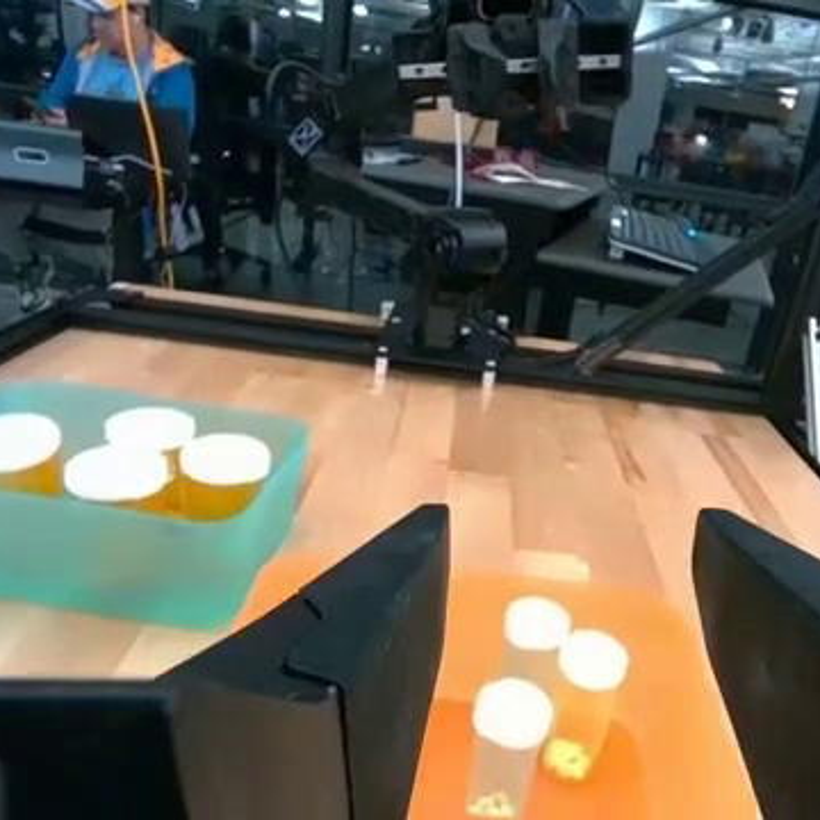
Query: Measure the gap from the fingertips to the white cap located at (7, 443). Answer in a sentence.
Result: The distance separating the white cap located at (7, 443) from the fingertips is 37 cm.
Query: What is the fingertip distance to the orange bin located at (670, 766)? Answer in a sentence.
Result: The orange bin located at (670, 766) is located 27 cm from the end effector's fingertips.
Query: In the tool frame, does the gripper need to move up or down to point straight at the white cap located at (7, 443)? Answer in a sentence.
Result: To aim directly at the white cap located at (7, 443), the end effector must shift, in its own frame, down.
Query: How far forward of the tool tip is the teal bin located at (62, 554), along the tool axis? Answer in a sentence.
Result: To be level with the teal bin located at (62, 554), the gripper must still advance 21 cm.
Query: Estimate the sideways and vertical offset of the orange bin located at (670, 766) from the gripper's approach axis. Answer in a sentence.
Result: The sideways and vertical offset from the gripper's axis to the orange bin located at (670, 766) is 6 cm to the right and 20 cm down.
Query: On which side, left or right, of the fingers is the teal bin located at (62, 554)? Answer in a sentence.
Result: To line up with the teal bin located at (62, 554), the gripper must shift left.
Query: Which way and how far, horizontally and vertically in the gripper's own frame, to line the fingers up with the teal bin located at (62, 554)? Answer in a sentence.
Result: In the end effector's frame, pointing the fingers straight at the teal bin located at (62, 554) calls for a shift of 22 cm to the left and 13 cm down.
